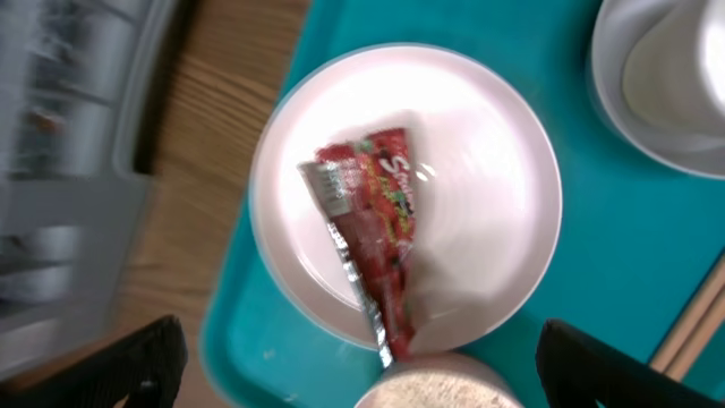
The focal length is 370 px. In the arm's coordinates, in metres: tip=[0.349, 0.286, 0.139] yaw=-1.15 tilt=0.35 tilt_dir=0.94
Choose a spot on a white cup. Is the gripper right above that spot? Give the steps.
White cup: pixel (691, 57)
Where the gripper would land: (397, 237)
Offset right in the image ≈ 0.106 m
Offset up in the image ≈ 0.082 m
Image right, in the arm's axes = (cos(yaw), sin(yaw)) = (cos(-1.15), sin(-1.15)) = (0.408, -0.913)
Image up, in the arm's axes = (-sin(yaw), cos(yaw)) = (0.913, 0.408)
Move = offset right * image right + offset up * image up = 0.106 * (0.408, -0.913) + 0.082 * (0.913, 0.408) = (0.118, -0.063) m
Target = tip + move = (0.349, 0.286) + (0.118, -0.063) = (0.467, 0.223) m
Length of the move = sqrt(0.118^2 + (-0.063)^2) = 0.134 m
Lined up (within 0.02 m)? 0.134 >= 0.02, so no
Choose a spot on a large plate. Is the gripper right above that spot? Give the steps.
Large plate: pixel (487, 204)
Where the gripper would land: (397, 237)
Offset right in the image ≈ 0.053 m
Offset up in the image ≈ 0.017 m
Image right, in the arm's axes = (cos(yaw), sin(yaw)) = (cos(-1.15), sin(-1.15)) = (0.408, -0.913)
Image up, in the arm's axes = (-sin(yaw), cos(yaw)) = (0.913, 0.408)
Move = offset right * image right + offset up * image up = 0.053 * (0.408, -0.913) + 0.017 * (0.913, 0.408) = (0.037, -0.041) m
Target = tip + move = (0.349, 0.286) + (0.037, -0.041) = (0.386, 0.245) m
Length of the move = sqrt(0.037^2 + (-0.041)^2) = 0.055 m
Lined up (within 0.02 m)? 0.055 >= 0.02, so no
